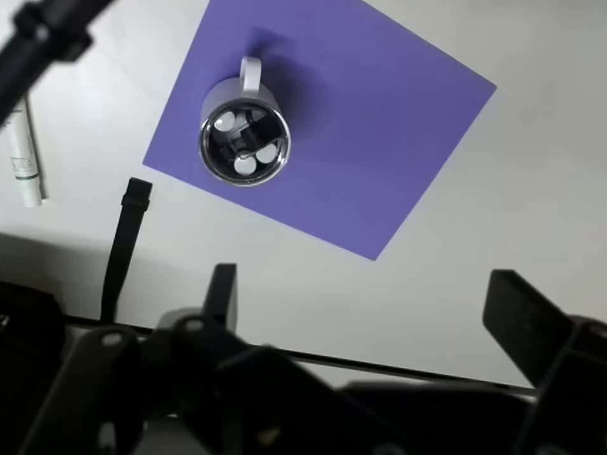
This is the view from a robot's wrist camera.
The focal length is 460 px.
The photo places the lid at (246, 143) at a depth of 44 cm.
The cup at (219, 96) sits 44 cm from the camera.
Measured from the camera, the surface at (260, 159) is 45 cm away.
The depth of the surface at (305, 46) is 49 cm.
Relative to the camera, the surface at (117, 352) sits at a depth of 10 cm.
